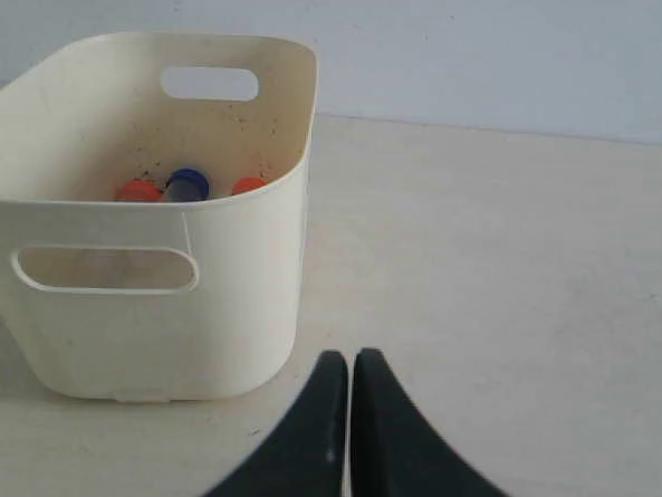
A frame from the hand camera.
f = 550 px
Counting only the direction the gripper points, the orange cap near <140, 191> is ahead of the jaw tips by 0.35 m.
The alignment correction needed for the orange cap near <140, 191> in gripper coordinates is 0.18 m left and 0.05 m down.
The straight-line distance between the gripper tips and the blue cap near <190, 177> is 0.39 m.
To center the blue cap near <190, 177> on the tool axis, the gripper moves 0.14 m left and 0.04 m down.
